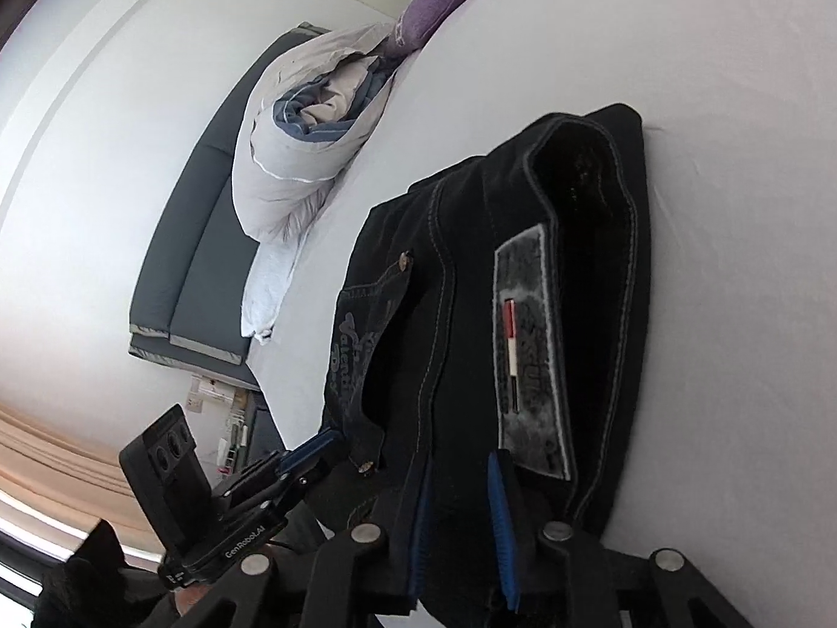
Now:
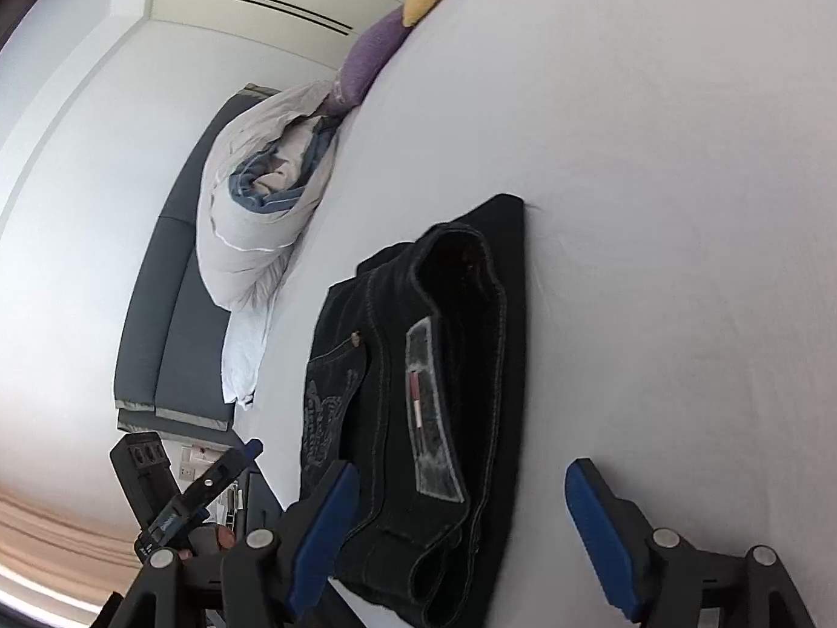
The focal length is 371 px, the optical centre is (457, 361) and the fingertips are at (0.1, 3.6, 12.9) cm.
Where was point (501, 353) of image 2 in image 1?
[631, 285]
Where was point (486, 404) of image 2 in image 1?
[602, 355]
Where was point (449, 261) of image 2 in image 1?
[560, 164]
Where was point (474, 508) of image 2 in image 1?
[583, 489]
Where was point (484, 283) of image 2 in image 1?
[607, 196]
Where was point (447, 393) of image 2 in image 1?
[555, 332]
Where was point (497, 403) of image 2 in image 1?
[622, 349]
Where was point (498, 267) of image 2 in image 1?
[627, 179]
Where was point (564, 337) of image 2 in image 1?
[703, 274]
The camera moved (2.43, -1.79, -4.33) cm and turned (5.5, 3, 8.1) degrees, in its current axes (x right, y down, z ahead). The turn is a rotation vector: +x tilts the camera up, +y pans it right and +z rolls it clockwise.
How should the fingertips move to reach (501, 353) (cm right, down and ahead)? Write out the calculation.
Match in image 1: (631, 285)
Lens distortion: too large to triangulate
Depth ≈ 15.9 cm
Right of the camera = (x − centre x) × depth / focal length = (501 − 457) × 15.9 / 371 = 1.9 cm
Down from the camera = (y − centre y) × depth / focal length = (353 − 361) × 15.9 / 371 = -0.3 cm
Offset = (right, down, depth) − fingertips = (1.9, -0.3, 15.9) − (0.1, 3.6, 12.9) = (1.8, -3.9, 3.0) cm
If I closed now, would that point be between the fingertips? no
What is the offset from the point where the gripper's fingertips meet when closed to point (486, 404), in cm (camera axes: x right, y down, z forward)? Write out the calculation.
Match in image 1: (602, 355)
Lens distortion: small
Without the rotation = (602, 355) rotated by (-5.5, -3, -8.1) degrees = (580, 372)
Shift in x = 580 − 486 = 94 px
Pixels from centre = 580 − 457 = 123 px
Depth = (focal length × move right − pixels from centre × move ahead) / shift = (371 × 2.43 − 123 × (-4.33)) / 94 = (901.53 − (-532.59)) / 94 = 1434.12 / 94 = 15.3 cm
Right of the camera = (x − centre x) × depth / focal length = (486 − 457) × 15.3 / 371 = 1.2 cm
Down from the camera = (y − centre y) × depth / focal length = (404 − 361) × 15.3 / 371 = 1.8 cm
Offset = (right, down, depth) − fingertips = (1.2, 1.8, 15.3) − (0.1, 3.6, 12.9) = (1.1, -1.8, 2.4) cm
If I closed now, would that point be between the fingertips? no
